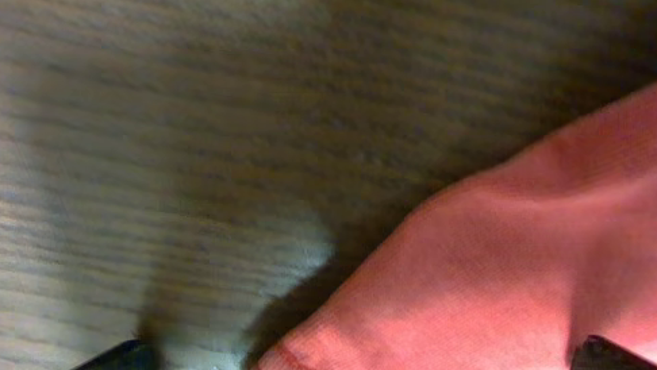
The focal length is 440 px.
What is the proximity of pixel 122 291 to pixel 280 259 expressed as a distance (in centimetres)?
3.4

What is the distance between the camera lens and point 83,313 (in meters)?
0.095

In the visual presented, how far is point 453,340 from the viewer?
9.2 centimetres

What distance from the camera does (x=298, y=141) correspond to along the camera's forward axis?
8.3cm

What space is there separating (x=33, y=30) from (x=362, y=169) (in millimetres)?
61

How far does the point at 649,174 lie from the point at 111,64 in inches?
3.99

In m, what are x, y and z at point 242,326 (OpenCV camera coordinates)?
(-0.018, 0.030, 0.095)

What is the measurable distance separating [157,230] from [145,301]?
1.7 centimetres

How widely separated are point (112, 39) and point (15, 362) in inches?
2.90

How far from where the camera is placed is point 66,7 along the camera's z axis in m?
0.078

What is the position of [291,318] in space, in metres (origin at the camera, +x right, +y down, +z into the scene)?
(-0.008, 0.029, 0.094)

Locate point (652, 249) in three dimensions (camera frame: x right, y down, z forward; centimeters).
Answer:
(6.7, 1.3, 8.4)

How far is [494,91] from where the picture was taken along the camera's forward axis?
79 mm

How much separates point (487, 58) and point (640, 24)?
0.092ft

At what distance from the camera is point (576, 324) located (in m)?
0.090

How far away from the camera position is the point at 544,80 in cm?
7.8

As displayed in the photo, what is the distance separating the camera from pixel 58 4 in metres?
0.078

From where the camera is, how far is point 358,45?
7.8cm

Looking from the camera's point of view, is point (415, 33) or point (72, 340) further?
point (72, 340)
